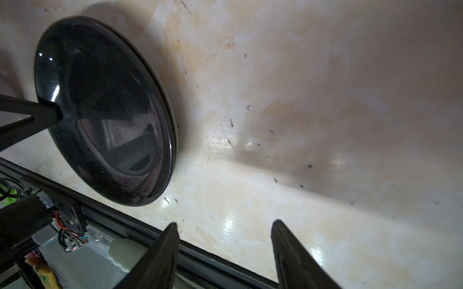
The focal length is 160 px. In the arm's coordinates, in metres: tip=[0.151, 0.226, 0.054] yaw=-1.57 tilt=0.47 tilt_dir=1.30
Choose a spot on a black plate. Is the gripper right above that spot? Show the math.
Black plate: at (113, 135)
Where the gripper would land: (247, 186)
Offset right in the picture ≈ -0.132 m
Offset up in the picture ≈ 0.027 m
Picture right, in the arm's axes = (cos(yaw), sin(yaw)) = (cos(-1.57), sin(-1.57)) = (0.001, -1.000)
Picture up, in the arm's axes = (-sin(yaw), cos(yaw)) = (1.000, 0.001)
Move = offset right * picture right + offset up * picture up = -0.132 * (0.001, -1.000) + 0.027 * (1.000, 0.001) = (0.027, 0.132) m
Goal = tip + move = (0.151, 0.226) + (0.027, 0.132) = (0.178, 0.358) m
Length of the move = sqrt(0.027^2 + 0.132^2) = 0.135 m
Lined up (within 0.02 m)? 0.135 >= 0.02, so no
